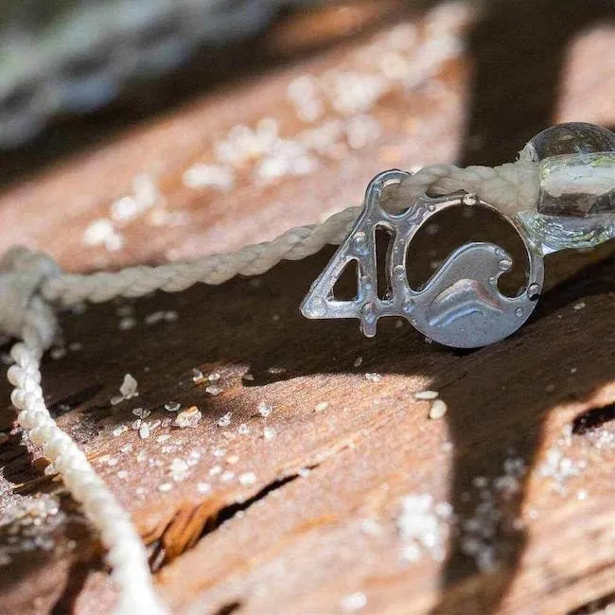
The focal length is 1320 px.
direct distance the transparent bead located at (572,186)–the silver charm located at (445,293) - 0.012 m
